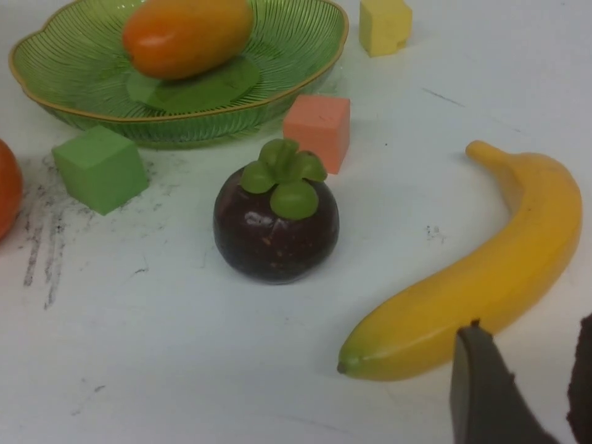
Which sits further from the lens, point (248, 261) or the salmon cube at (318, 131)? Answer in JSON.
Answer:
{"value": "salmon cube at (318, 131)"}
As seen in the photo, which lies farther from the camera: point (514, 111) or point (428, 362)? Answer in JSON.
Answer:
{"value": "point (514, 111)"}
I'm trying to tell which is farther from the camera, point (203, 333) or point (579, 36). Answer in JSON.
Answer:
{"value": "point (579, 36)"}
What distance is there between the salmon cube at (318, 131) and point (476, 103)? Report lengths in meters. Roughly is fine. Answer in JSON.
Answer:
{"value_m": 0.14}
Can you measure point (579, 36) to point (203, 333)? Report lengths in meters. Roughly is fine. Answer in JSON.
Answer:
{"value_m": 0.42}
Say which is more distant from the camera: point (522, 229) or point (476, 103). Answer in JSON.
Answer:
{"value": "point (476, 103)"}
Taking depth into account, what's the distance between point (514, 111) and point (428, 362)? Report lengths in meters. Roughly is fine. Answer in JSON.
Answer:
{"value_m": 0.24}
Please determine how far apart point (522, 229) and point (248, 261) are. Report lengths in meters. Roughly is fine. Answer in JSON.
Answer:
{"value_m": 0.13}
